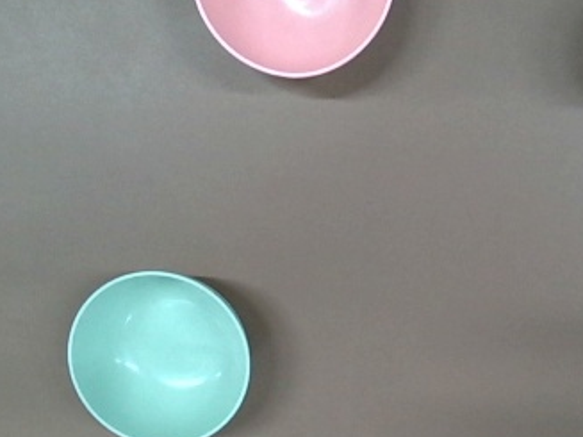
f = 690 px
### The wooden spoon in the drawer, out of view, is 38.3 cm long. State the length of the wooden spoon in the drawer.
38.3 cm

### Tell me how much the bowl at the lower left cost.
I can't tell what it cost from a photo.

### Based on this photo, what's the distance between the point at (141, 15) and the point at (220, 156)? Reply in plain English.
As the crow flies, the point at (141, 15) to the point at (220, 156) is 11.6 cm.

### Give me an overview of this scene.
Two bowls are seen from above on a plain grey-brown surface. A mint green one is at the lower left, and a pink one is partly cut off by the top edge. Both look empty, and most of the surface around them is bare.

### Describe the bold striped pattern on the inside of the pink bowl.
The inside of the pink bowl has no stripes; the part in view is plain pink.

### Compute the norm of the vector from the green bowl at pixel (159, 359) to the point at (275, 371). Reply in plain English.
The segment joining the green bowl at pixel (159, 359) and the point at (275, 371) has a length of 9.4 cm.

### Can you tell if the green bowl at pixel (159, 359) is more than 80 cm away from the camera? Yes or no?
no

